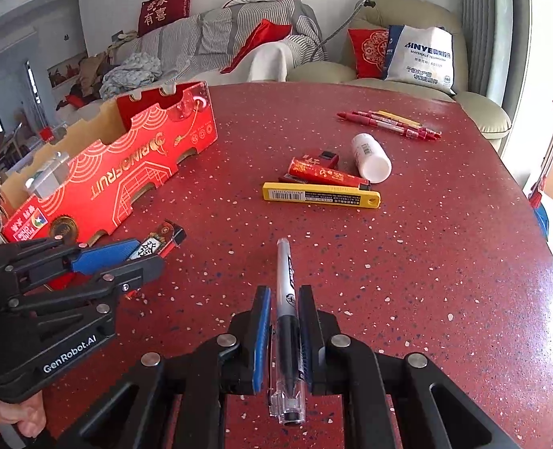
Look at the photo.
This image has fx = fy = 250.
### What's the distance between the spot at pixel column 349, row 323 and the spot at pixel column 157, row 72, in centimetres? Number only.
218.7

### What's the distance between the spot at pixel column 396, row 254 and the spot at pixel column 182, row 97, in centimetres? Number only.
27.6

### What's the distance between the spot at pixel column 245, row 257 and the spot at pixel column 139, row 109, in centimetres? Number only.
35.5

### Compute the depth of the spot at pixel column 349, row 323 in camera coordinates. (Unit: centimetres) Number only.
13.7

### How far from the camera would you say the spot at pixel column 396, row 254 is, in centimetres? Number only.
16.9

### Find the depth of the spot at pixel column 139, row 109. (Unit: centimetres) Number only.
35.0

